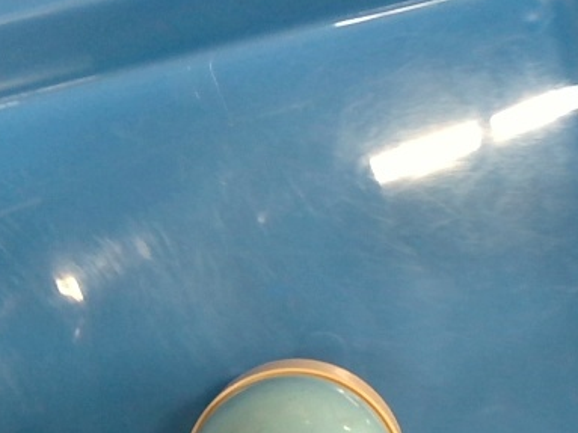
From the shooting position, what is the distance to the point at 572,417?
0.190 meters

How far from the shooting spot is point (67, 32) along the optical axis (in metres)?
0.180

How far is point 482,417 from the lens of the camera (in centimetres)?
19.0

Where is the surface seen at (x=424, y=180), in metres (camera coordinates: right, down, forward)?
(0.046, -0.012, 0.198)

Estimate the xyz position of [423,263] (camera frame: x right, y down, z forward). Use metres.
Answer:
(0.046, 0.016, 0.195)

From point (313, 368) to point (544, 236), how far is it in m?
0.096

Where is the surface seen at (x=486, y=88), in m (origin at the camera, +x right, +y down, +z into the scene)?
(0.068, -0.044, 0.201)

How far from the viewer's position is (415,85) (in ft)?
0.659

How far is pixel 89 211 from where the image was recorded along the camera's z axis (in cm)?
19.8

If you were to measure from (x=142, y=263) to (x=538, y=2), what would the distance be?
0.532ft

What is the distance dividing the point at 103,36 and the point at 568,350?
0.599 ft

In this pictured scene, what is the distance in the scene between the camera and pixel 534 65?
0.201 m

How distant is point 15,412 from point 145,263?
0.214 ft

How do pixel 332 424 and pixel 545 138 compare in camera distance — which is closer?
pixel 332 424

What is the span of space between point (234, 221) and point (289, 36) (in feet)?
0.212

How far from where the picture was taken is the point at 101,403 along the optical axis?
0.632ft

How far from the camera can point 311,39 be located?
20.2cm

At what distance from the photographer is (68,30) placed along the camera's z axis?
0.180 metres

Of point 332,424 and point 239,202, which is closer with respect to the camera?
point 332,424

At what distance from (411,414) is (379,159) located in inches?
3.43
